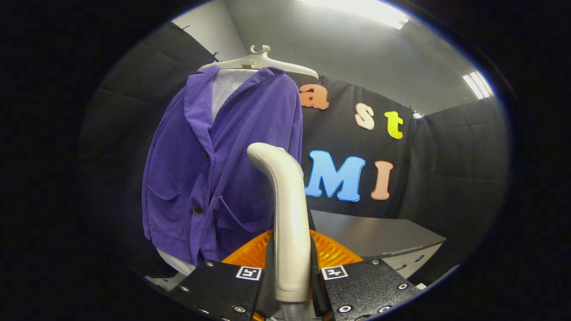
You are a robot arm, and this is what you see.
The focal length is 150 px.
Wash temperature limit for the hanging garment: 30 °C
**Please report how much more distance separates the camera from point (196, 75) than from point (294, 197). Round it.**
12 cm

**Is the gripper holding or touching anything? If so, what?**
A cream-colored curved handle-like piece

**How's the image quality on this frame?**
Fairly sharp and well lit from overhead, with strong fisheye distortion and black vignetting around the edges.

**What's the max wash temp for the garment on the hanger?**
30 °C

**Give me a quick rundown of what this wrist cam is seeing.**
A purple jacket hangs on a white hanger on the left, in front of dark fabric with colorful letters on it. A grey surface sits at the lower right. The gripper hardware, with a cream curved part, orange pieces and black-and-white markers, fills the bottom center.

